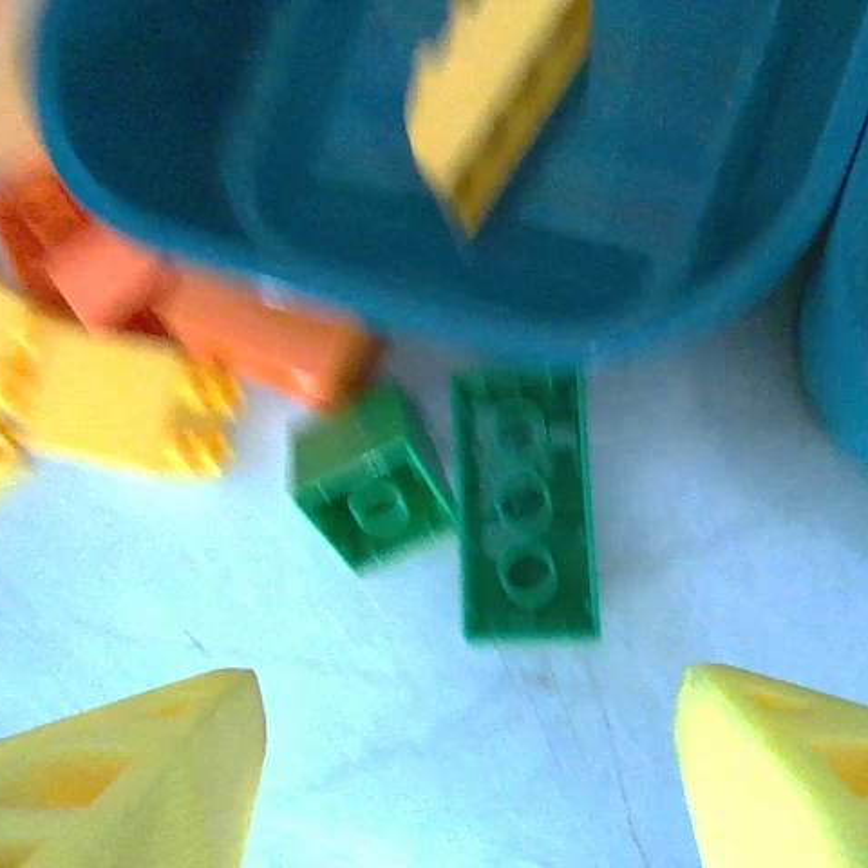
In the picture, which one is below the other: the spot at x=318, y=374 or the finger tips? the finger tips
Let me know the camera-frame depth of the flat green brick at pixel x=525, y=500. 6.7 inches
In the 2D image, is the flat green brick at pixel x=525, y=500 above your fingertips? yes
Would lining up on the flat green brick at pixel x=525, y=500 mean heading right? yes
